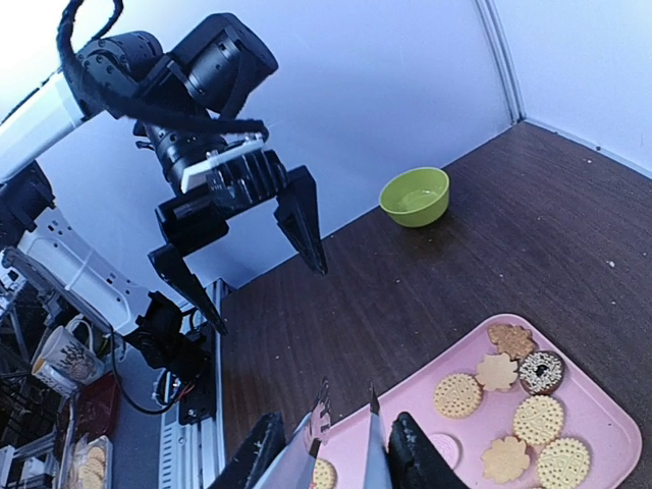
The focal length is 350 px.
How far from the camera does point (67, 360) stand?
0.57 meters

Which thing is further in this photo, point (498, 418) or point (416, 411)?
point (416, 411)

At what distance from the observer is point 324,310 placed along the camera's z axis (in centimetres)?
49.2

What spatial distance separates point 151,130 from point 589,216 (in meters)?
0.51

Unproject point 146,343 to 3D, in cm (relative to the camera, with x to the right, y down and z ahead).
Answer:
(-25.2, 13.9, 41.1)

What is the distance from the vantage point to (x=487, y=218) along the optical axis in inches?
18.43

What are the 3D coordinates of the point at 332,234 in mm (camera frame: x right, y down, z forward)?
(2, -13, 620)

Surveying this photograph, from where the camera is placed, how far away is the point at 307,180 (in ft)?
0.87

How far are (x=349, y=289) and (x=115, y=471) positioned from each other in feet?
1.66

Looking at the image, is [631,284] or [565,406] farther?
[631,284]

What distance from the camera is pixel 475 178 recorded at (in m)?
0.54

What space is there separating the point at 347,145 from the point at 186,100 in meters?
0.40

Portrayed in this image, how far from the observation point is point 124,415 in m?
0.50

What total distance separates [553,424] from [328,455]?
0.23m

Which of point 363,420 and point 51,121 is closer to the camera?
point 51,121

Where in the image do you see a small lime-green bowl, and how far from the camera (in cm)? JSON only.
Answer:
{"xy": [414, 196], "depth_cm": 55.7}

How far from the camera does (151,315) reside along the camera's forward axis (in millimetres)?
426

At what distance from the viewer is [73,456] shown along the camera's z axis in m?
0.43
